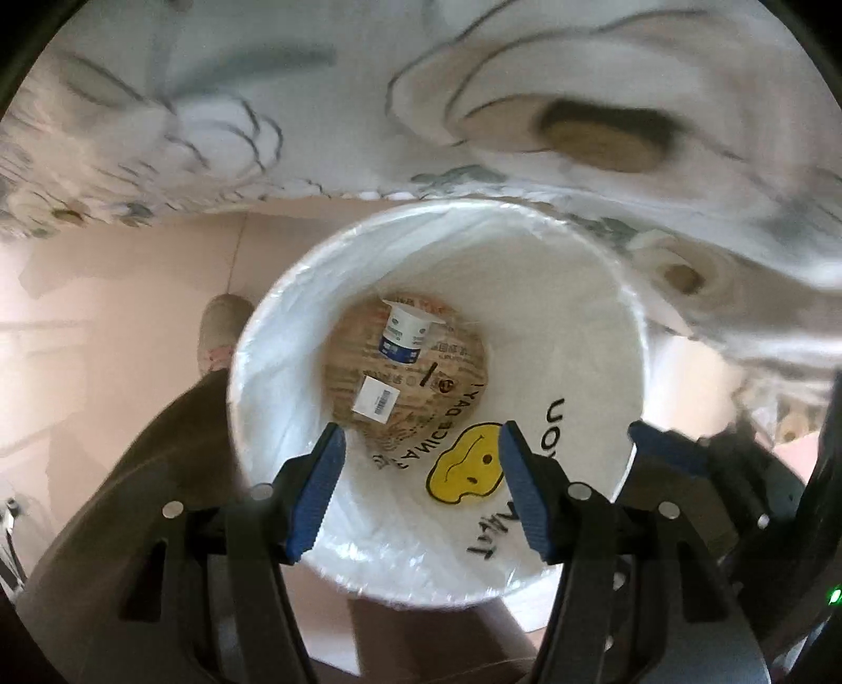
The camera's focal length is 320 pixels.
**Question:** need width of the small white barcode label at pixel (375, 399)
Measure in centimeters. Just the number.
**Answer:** 4.6

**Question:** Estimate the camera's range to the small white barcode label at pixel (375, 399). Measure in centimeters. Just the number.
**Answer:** 37.2

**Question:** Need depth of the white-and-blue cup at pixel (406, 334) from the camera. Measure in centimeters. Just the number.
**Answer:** 38.7

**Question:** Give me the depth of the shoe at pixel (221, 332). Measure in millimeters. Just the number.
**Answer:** 329

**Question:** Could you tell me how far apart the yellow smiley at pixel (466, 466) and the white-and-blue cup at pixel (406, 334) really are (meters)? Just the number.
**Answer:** 0.170

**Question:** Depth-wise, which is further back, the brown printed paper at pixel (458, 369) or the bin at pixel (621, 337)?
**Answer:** brown printed paper

